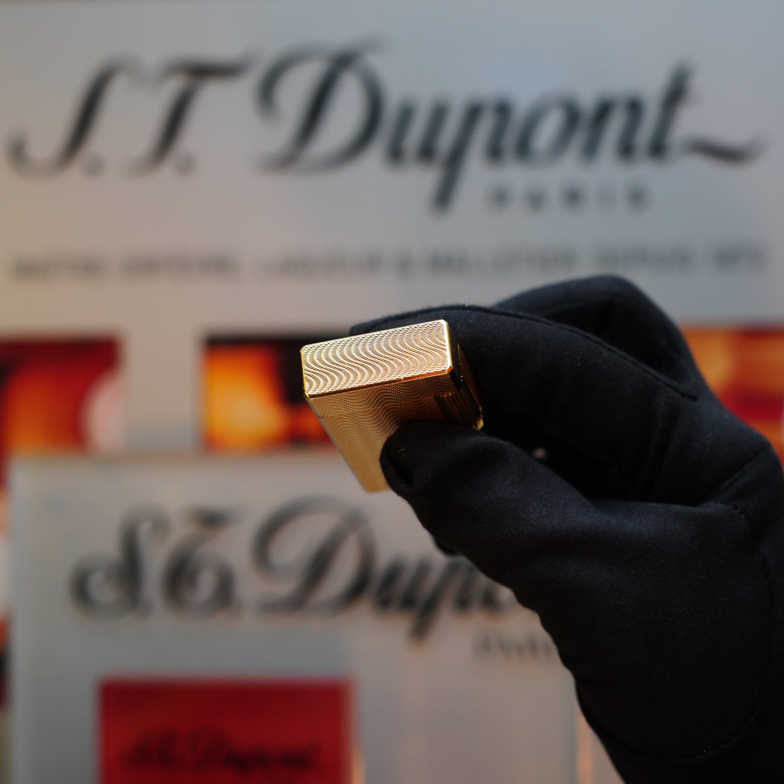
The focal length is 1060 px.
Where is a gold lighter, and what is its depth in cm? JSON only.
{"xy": [387, 388], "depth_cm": 24.2}
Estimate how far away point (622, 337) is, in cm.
31.8
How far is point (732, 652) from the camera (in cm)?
27.0
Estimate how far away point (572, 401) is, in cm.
28.8
